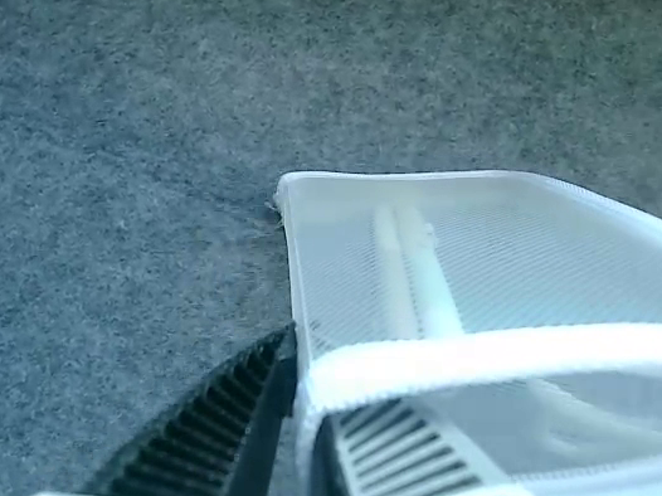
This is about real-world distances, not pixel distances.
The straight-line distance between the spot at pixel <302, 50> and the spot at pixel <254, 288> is 13.8 centimeters.
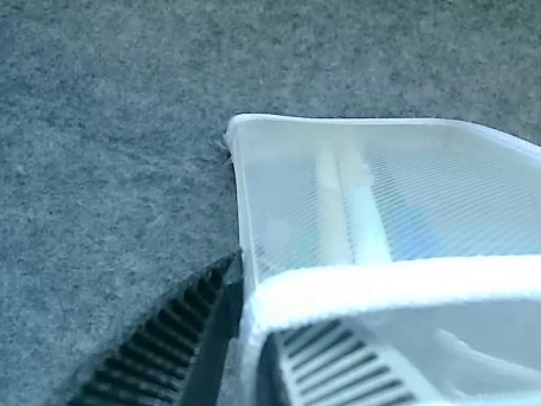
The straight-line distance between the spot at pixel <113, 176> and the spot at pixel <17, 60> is 9.1 centimeters.
